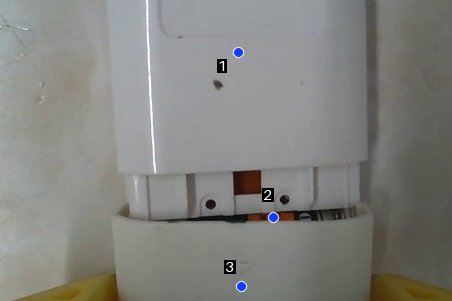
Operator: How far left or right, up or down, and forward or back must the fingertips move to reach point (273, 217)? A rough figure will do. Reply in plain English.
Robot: The gripper-frame move from the fingertips to point (273, 217) is 6 mm right, 22 mm up and 1 mm forward.
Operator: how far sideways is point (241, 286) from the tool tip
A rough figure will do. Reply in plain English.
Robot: The sideways correction needed to align the end effector with point (241, 286) is 1 mm left.
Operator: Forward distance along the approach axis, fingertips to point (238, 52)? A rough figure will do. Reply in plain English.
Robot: To be level with point (238, 52), the gripper must still advance 9 mm.
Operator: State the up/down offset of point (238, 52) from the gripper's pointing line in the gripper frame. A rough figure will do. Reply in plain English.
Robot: In the gripper's frame, point (238, 52) sits relative to its pointing line, up or down, at 55 mm up.
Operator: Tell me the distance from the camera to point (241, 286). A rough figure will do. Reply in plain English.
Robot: From where the picture was taken, point (241, 286) is about 82 mm away.
